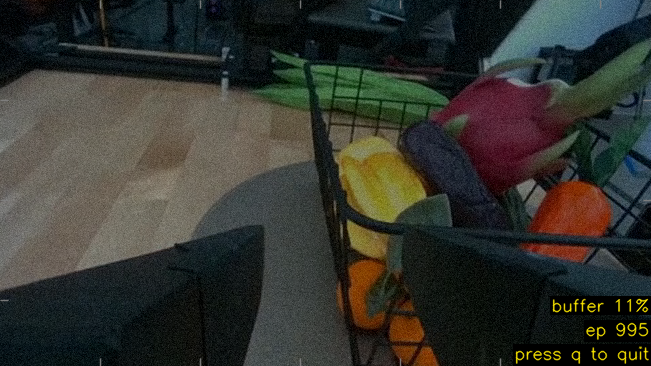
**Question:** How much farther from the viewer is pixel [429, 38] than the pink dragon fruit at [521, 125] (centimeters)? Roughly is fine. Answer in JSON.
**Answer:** {"result_cm": 72}

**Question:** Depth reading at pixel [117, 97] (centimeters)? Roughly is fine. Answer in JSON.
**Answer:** {"result_cm": 61}

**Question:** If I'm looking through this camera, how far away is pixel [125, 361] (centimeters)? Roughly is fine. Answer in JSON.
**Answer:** {"result_cm": 4}

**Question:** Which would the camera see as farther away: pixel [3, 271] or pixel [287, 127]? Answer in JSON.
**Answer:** {"result": "pixel [287, 127]"}

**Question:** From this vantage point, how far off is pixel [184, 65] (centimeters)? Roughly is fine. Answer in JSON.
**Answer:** {"result_cm": 74}

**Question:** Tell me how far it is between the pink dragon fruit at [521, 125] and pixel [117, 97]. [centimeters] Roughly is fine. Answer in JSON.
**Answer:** {"result_cm": 54}

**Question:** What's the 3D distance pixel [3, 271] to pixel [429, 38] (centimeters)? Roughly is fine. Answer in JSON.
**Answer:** {"result_cm": 95}

